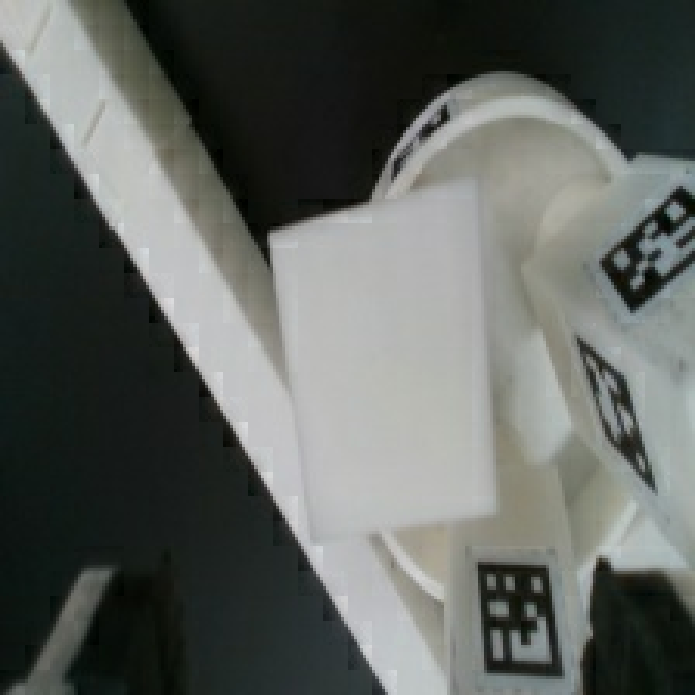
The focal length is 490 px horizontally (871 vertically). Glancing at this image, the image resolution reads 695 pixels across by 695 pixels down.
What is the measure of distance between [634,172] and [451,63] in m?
0.059

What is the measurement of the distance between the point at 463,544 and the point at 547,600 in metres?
0.024

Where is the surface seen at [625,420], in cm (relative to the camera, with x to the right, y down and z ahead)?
(6.3, 1.0, 11.4)

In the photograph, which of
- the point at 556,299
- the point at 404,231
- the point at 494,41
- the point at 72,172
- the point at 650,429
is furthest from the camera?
the point at 72,172

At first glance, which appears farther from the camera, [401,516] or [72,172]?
[72,172]

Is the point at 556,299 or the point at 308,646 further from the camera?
the point at 308,646

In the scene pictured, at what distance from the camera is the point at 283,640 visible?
0.739ft

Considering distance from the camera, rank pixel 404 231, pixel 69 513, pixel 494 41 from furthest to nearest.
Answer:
pixel 69 513
pixel 494 41
pixel 404 231

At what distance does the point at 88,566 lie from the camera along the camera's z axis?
22.5 cm

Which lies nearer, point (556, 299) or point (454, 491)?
point (454, 491)

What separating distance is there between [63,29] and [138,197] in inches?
1.28

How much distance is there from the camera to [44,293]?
0.642 ft

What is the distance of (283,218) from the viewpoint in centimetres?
18.0

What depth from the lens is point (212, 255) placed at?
0.154 meters

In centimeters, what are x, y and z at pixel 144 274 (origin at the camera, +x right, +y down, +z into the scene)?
(-6.6, -1.2, 15.6)

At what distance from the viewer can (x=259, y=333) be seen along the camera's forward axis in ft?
0.525

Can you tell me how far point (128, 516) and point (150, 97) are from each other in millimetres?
111

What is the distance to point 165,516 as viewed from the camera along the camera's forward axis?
0.705 feet

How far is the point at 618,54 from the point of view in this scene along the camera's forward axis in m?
0.158

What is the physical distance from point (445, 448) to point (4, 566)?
23.5 cm

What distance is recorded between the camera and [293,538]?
8.34 inches

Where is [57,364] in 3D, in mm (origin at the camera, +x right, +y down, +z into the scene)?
(-121, 5, 203)

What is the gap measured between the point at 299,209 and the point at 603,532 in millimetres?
121
